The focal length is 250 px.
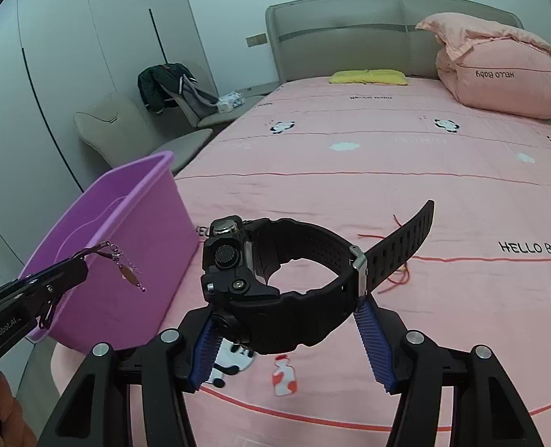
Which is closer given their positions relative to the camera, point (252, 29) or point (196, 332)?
point (196, 332)

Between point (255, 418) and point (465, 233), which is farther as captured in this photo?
point (465, 233)

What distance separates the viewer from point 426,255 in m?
0.318

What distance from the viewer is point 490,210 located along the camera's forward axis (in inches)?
13.22

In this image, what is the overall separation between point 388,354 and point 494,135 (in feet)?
2.980

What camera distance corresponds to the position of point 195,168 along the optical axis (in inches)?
29.74

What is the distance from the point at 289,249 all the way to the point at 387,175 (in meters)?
0.451

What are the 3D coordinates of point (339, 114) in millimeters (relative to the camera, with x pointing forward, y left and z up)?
(848, -235, 414)

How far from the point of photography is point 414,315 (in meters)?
0.256

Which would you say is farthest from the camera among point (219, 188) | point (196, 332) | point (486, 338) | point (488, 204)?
point (219, 188)

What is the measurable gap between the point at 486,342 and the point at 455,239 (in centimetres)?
18.3

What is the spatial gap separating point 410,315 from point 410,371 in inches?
9.71

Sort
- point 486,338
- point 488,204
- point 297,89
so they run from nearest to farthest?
point 486,338
point 488,204
point 297,89

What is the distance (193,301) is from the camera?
1.192ft

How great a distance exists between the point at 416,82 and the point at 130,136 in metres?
1.643

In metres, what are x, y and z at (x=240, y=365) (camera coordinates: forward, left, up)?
(0.268, 0.046, -0.176)

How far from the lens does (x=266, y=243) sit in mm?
128

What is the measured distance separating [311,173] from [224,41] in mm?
1884

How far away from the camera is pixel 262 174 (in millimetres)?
610

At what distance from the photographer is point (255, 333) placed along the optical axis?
89 mm

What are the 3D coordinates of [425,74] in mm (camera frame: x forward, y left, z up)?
(1179, -964, 1003)

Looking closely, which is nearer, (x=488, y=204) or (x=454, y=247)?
(x=454, y=247)

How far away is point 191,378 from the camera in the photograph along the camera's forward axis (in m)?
0.062
